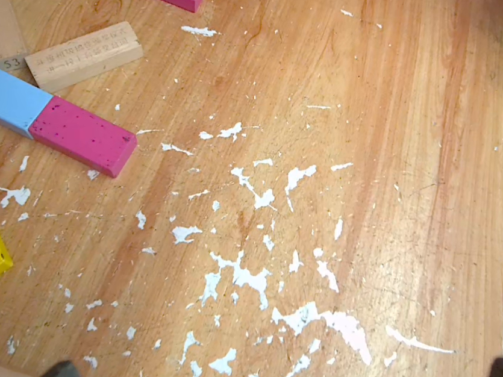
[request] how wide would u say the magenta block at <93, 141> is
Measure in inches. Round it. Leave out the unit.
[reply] 1
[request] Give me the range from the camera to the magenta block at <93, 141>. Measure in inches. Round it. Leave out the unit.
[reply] 11
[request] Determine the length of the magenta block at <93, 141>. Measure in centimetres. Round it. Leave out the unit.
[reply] 6
